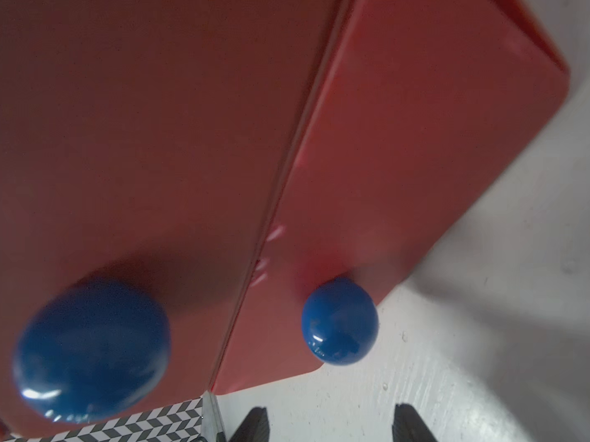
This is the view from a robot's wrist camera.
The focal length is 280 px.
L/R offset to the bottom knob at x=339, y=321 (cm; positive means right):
0.7
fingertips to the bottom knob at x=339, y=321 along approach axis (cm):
1.4
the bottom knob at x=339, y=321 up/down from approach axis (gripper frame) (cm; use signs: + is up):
2.6
